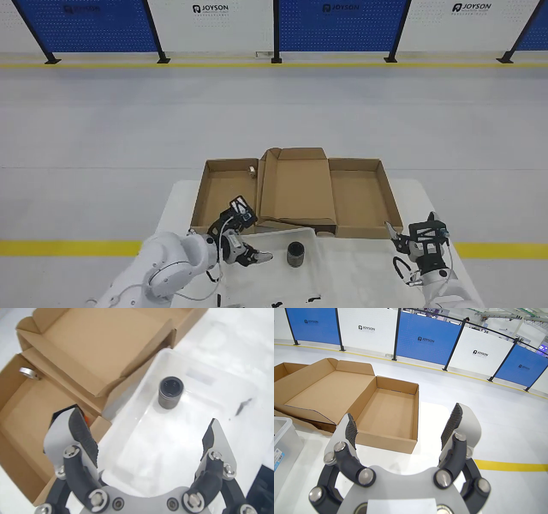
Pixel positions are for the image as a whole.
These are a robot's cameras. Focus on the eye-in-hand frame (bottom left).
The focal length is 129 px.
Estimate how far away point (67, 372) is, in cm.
23.9
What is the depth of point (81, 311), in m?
0.345
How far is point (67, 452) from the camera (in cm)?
8.2
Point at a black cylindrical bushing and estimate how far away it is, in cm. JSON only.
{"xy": [170, 392], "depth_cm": 25.8}
